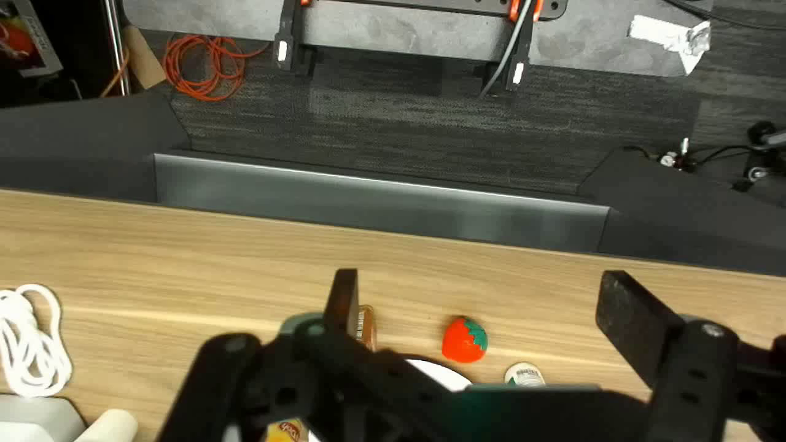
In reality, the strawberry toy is 4.6 centimetres wide.
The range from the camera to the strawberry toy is 46.1 centimetres.
